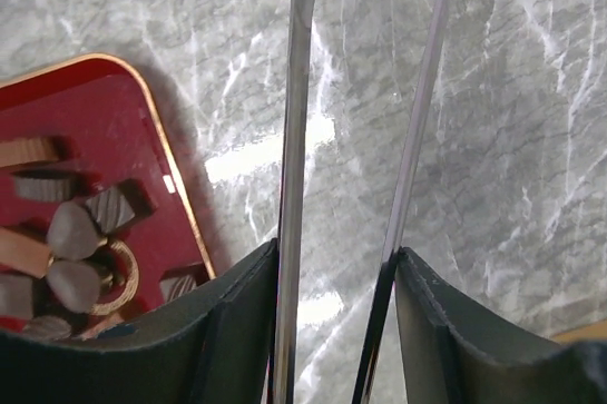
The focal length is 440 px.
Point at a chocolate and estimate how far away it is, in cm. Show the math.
Location: (36, 185)
Opposite edges: (45, 170), (45, 202)
Apparent span = 202 − 170 = 32 px
Real span ≈ 1.8 cm
Depth = focal length × real span / apparent span = 440 × 1.8 / 32 = 24.8 cm
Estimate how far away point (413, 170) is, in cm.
26.0
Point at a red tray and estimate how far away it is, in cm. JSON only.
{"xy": [90, 101], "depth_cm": 26.0}
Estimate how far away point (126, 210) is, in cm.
25.4
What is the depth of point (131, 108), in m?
0.260
